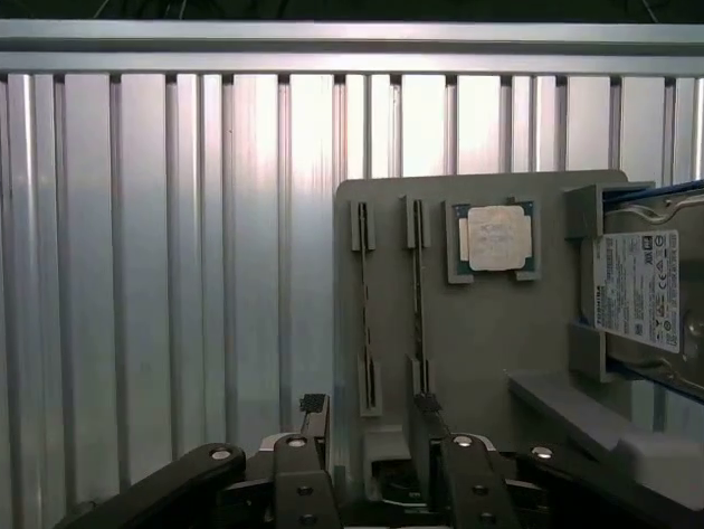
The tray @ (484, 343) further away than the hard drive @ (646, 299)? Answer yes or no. yes
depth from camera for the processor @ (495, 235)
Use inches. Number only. 11.6
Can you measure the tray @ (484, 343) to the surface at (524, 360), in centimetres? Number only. 3.2
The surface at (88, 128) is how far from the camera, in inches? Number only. 12.2
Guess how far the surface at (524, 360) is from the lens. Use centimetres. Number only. 31.1
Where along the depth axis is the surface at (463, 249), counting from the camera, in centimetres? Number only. 29.6
